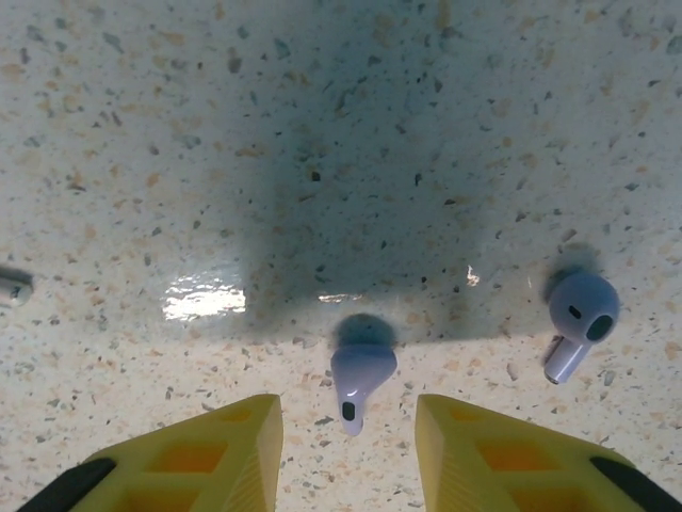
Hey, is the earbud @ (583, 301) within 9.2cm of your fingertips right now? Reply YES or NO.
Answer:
YES
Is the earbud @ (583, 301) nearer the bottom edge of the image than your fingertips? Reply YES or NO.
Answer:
NO
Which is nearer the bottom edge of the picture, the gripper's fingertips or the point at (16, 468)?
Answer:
the point at (16, 468)
